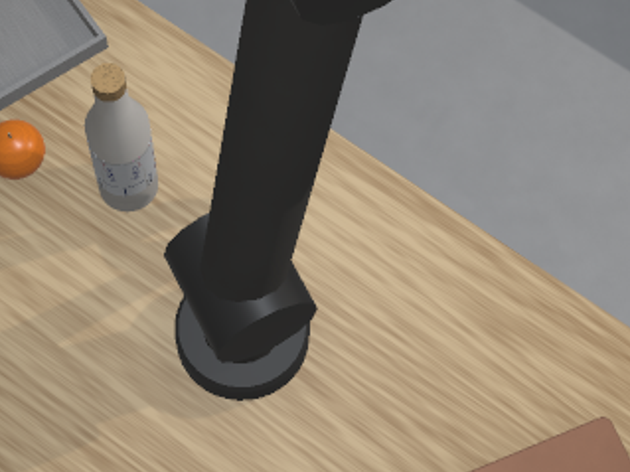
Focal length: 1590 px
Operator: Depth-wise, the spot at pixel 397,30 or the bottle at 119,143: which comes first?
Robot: bottle at 119,143
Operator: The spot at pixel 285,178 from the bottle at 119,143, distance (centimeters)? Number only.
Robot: 35
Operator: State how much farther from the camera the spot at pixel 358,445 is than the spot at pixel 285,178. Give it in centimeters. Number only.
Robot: 37
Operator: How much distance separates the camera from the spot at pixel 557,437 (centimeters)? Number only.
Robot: 151
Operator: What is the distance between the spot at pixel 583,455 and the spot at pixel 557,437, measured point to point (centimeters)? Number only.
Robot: 3
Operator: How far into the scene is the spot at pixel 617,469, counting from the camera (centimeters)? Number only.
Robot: 150
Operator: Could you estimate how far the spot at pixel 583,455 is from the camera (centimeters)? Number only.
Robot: 150
